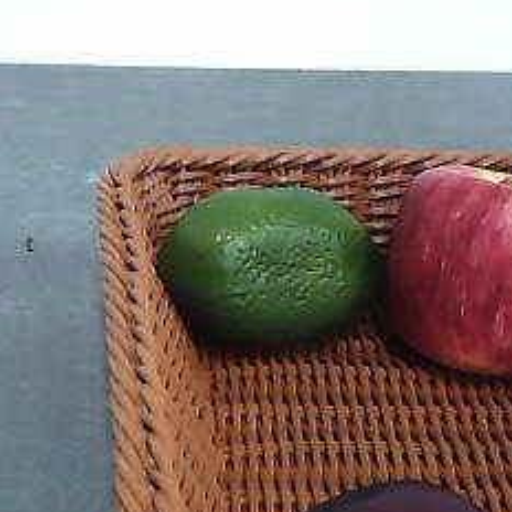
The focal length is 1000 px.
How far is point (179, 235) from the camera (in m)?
0.356
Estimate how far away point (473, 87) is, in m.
0.707
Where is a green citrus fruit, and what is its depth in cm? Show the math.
Location: (265, 268)
Endpoints: (264, 189), (272, 346)
Size in the image = sqrt((272 - 264)^2 + (346 - 189)^2) = 157 px
Real size: about 5.6 cm
Distance from the camera = focal length * real size / size in the image = 1000 * 5.6 / 157 = 35.7 cm
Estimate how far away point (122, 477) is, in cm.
23.1
